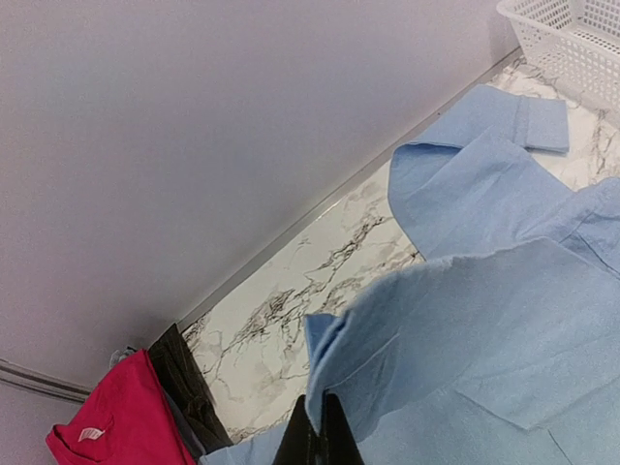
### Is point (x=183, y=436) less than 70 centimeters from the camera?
yes

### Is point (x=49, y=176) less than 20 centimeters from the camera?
no

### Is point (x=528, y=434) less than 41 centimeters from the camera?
yes

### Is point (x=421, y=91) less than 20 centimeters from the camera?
no

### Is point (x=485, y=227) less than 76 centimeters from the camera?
yes

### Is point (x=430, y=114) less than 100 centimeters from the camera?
yes

